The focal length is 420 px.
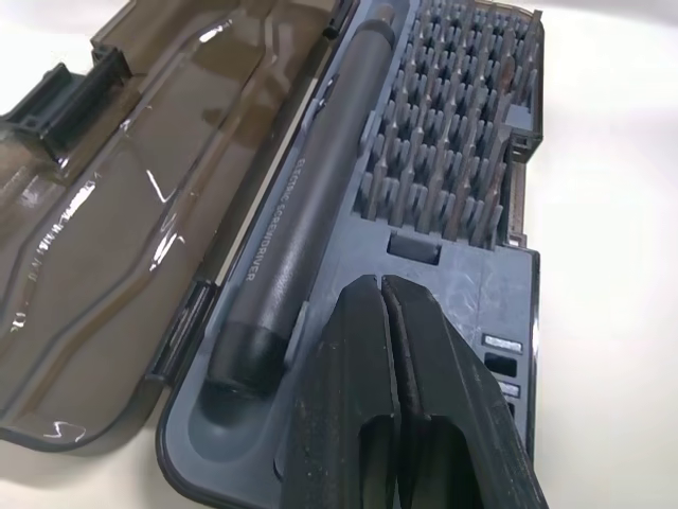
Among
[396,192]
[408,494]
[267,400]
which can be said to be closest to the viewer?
[408,494]

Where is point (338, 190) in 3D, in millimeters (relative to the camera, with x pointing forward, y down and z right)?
(116, -18, 0)

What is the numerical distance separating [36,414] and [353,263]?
0.09 metres

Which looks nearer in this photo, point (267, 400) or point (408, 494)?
point (408, 494)

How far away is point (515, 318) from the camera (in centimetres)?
10.6

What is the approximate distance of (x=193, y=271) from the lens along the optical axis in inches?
4.79

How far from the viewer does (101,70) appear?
0.14 metres

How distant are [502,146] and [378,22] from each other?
67 mm

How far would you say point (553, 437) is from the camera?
106 mm

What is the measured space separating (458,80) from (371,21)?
0.129 ft

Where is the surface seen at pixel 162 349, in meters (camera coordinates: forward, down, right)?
(0.100, 0.022, -0.043)

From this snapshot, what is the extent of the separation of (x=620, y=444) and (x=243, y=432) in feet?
0.31

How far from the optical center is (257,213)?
120 millimetres

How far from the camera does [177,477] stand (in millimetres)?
83

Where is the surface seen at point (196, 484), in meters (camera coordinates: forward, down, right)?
(0.082, 0.046, -0.029)

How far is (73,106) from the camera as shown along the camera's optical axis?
0.455 feet

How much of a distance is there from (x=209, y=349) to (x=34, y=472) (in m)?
0.05

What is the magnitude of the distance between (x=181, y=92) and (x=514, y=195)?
126mm

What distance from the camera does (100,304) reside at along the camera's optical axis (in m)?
0.11

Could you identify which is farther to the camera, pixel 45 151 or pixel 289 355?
pixel 45 151

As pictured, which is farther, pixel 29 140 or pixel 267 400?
pixel 29 140

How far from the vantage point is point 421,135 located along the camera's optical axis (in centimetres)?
13.2

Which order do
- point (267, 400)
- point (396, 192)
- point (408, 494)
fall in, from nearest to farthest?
point (408, 494)
point (267, 400)
point (396, 192)
